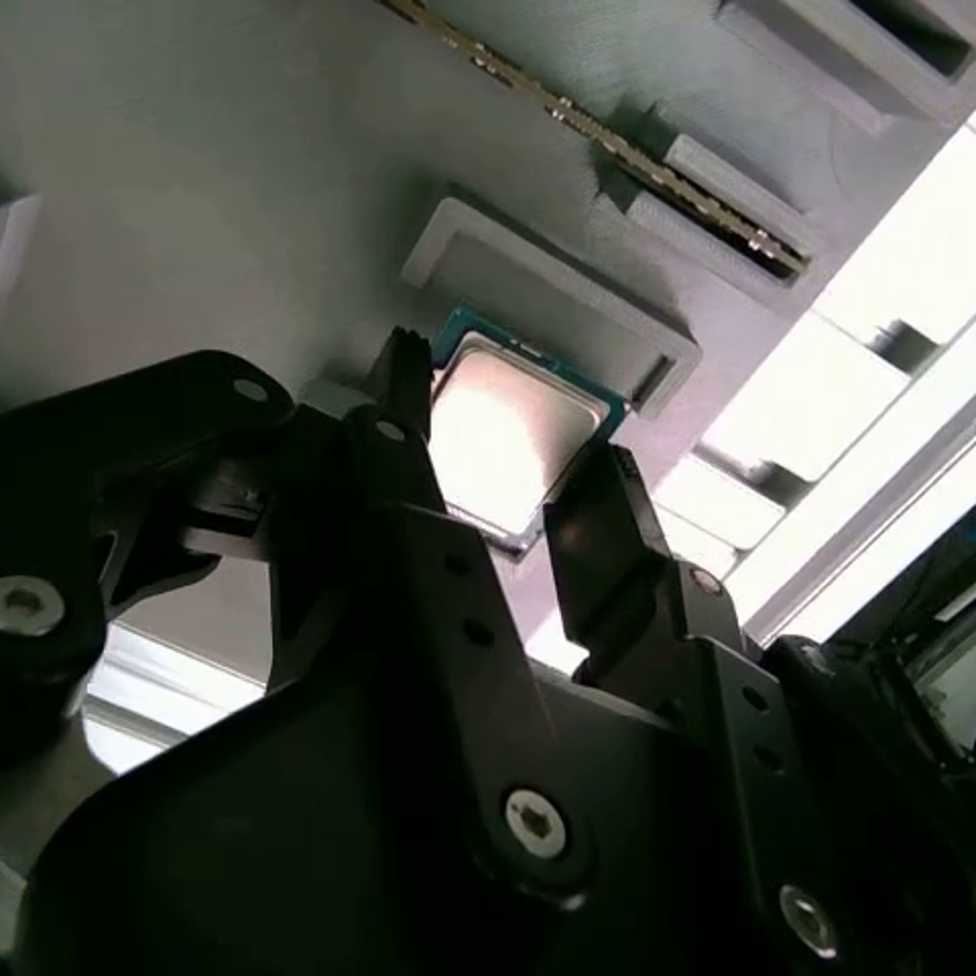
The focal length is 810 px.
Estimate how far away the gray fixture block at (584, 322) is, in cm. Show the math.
Physical span ≈ 5.8 cm
Edges: (424, 232), (685, 379)
Span in the image = √((685 - 424)² + (379 - 232)²) = 300 px
Distance = focal length · physical span / span in the image = 810 · 5.8 / 300 = 15.7 cm
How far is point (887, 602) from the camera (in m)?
1.237
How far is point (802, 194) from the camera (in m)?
0.150
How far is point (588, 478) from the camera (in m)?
0.151
